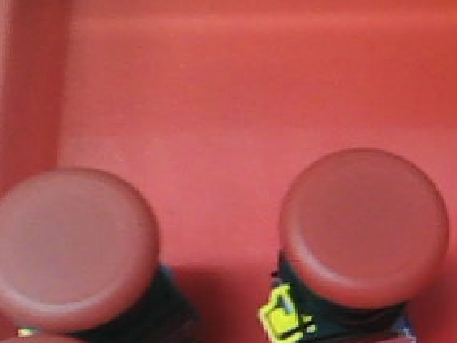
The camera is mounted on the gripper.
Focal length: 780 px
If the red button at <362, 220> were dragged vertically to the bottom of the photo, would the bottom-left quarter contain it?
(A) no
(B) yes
A
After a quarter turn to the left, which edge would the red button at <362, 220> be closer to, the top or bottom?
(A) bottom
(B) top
B
